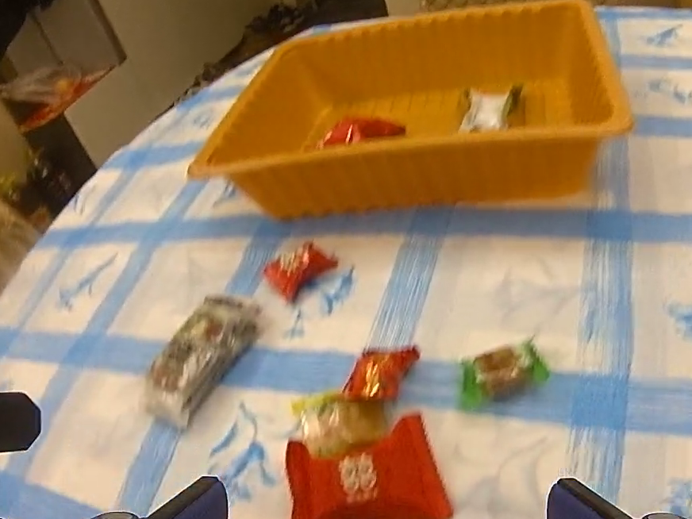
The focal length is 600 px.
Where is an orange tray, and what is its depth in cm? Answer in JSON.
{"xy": [429, 177], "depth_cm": 35.2}
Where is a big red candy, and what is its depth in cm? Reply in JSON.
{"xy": [362, 490], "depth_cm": 23.7}
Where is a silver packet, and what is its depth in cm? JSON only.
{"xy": [203, 355], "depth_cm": 31.8}
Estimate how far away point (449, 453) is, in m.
0.27
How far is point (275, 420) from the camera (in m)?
0.30
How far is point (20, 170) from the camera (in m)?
2.01
